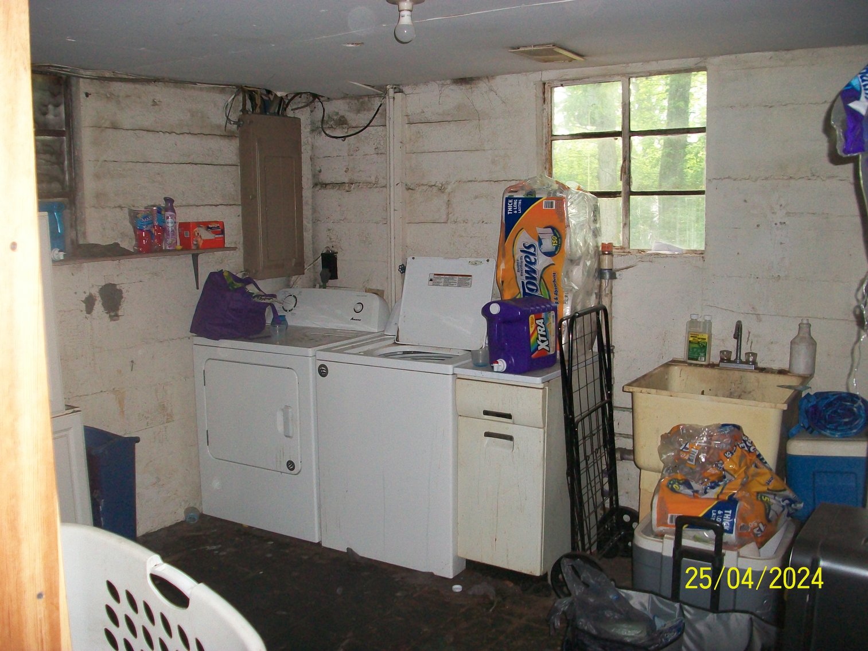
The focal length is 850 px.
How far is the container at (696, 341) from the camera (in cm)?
368.2
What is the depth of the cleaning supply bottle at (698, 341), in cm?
368.2
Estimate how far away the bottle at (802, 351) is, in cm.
354.6
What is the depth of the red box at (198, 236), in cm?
397.9
